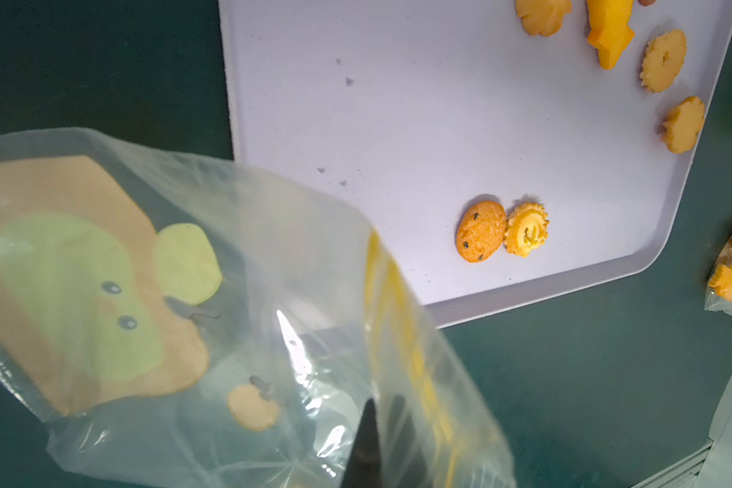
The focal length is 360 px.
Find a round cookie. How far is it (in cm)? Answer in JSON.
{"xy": [482, 226], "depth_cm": 24.7}
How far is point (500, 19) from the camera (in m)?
0.209
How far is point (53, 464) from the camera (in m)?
0.187
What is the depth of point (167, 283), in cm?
17.9
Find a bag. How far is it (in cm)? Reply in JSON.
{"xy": [185, 304], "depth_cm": 18.6}
